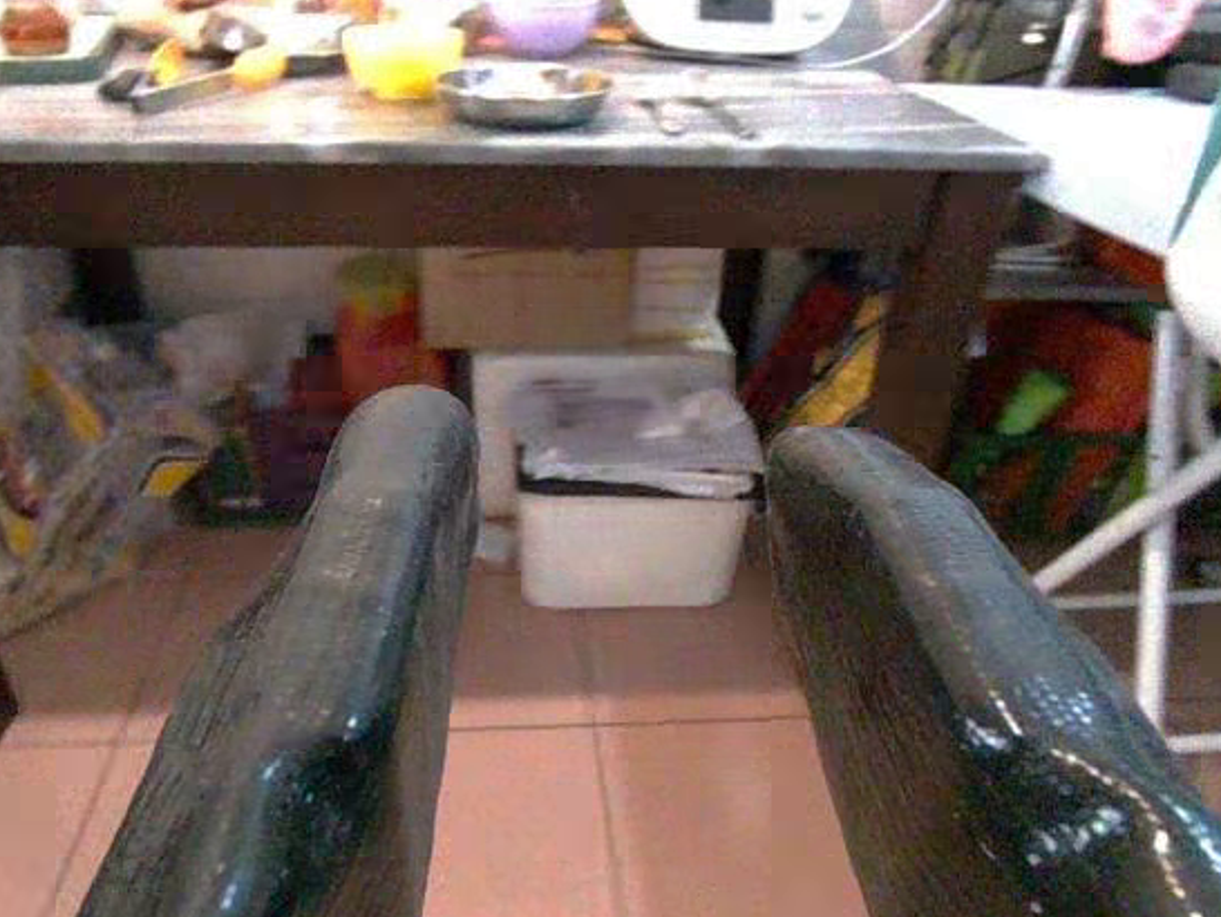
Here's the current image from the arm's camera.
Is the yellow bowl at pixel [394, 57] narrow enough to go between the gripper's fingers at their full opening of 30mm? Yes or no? no
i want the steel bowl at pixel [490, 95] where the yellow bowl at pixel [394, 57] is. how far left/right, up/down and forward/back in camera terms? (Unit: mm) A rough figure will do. 86mm to the left, 52mm up, 63mm forward
